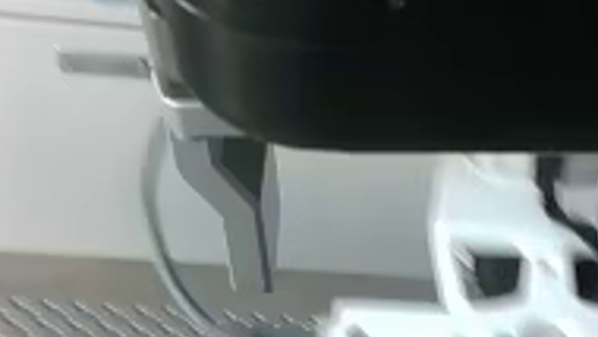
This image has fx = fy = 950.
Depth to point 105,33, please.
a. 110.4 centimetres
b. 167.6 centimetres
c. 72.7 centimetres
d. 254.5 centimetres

a.

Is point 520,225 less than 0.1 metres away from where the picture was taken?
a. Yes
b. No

b.

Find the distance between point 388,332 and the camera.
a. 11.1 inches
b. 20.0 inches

a.

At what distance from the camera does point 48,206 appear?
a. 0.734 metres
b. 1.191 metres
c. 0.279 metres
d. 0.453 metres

b.

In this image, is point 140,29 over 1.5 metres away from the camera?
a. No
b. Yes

a.

